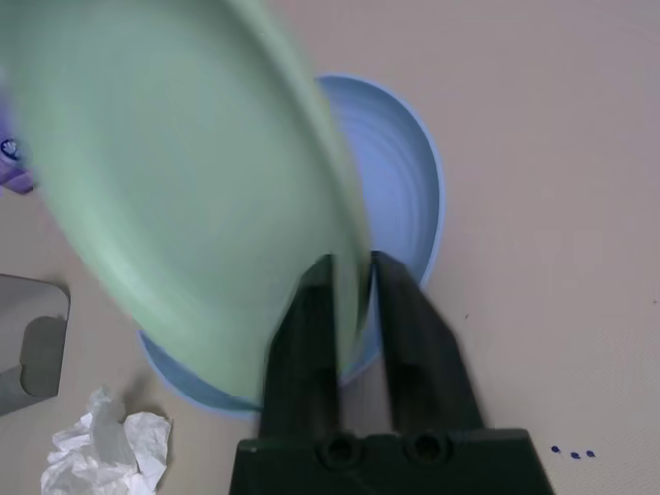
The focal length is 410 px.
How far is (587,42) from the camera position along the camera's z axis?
0.188 m

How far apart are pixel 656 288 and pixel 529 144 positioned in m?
0.078

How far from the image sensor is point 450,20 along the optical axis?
231 millimetres

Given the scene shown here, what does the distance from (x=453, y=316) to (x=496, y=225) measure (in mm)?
45

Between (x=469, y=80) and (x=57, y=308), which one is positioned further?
(x=57, y=308)

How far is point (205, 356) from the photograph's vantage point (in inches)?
7.31

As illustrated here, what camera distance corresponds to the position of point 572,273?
0.159 m

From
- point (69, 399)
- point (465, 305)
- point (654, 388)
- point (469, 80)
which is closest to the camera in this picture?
point (654, 388)

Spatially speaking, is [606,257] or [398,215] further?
[398,215]

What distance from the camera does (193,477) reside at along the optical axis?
0.201m

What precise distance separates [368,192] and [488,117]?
2.73 inches

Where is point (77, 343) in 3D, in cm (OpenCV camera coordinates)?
(-17.2, 6.8, 28.1)

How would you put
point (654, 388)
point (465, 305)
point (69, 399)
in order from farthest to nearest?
1. point (69, 399)
2. point (465, 305)
3. point (654, 388)

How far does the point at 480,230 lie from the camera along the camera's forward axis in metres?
0.182

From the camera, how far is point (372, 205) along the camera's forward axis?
0.208 m

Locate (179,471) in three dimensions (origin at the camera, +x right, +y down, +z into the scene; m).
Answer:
(-0.074, 0.115, 0.206)

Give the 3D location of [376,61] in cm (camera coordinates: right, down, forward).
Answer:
(3.3, -11.5, 24.9)

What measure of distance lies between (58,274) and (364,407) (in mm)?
280

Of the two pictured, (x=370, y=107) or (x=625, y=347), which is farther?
(x=370, y=107)

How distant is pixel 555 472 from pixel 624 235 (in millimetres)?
92

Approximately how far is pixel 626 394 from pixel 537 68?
0.149 meters

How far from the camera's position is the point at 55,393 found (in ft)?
0.894

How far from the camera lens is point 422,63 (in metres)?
0.230
